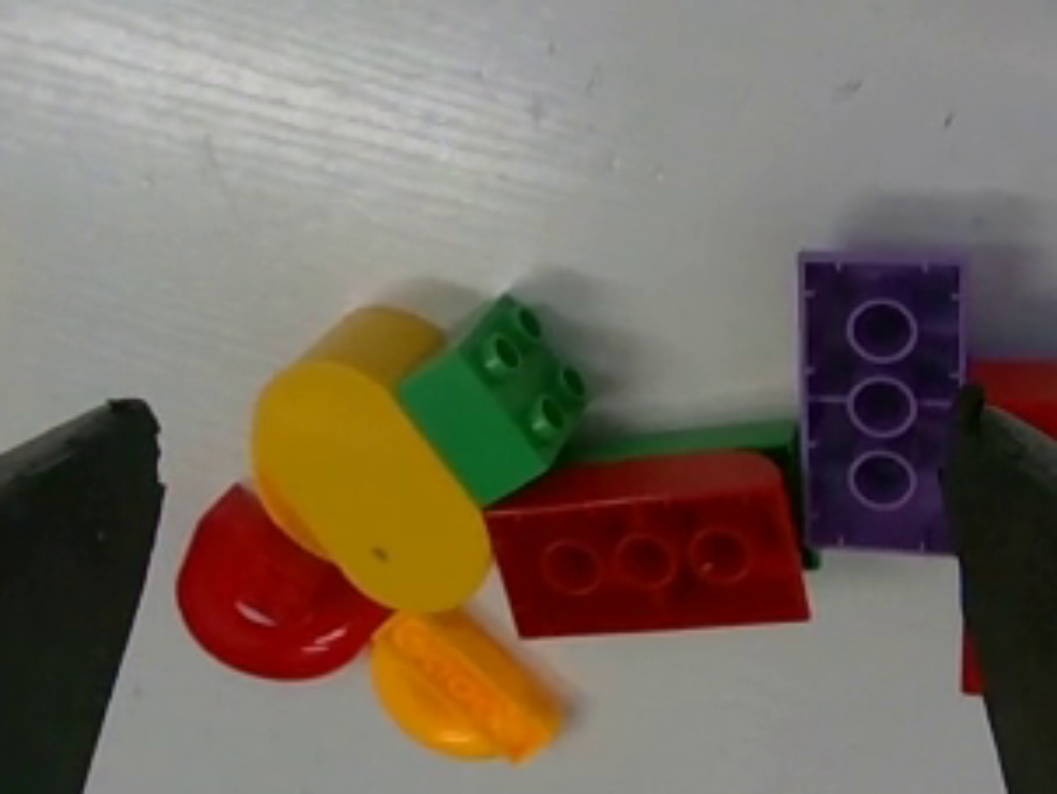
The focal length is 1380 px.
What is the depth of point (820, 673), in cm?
31.8
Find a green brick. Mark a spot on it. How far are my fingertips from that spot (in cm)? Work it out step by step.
Where the fingertips would meet: pixel (545, 435), depth ≈ 14.9 cm
Green brick: pixel (491, 403), depth ≈ 27.9 cm
Ahead = object depth - fingertip depth = 27.9 - 14.9 = 13.0 cm
Right of the fingertips ≈ -1.6 cm
Down from the fingertips ≈ 1.0 cm
Distance = √(ahead² + right² + down²) = √(13.0² + (-1.6)² + 1.0²) = 13.1 cm
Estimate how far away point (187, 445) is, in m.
0.341
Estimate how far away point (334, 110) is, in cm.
29.9
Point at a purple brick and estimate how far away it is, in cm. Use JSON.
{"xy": [883, 316], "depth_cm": 26.4}
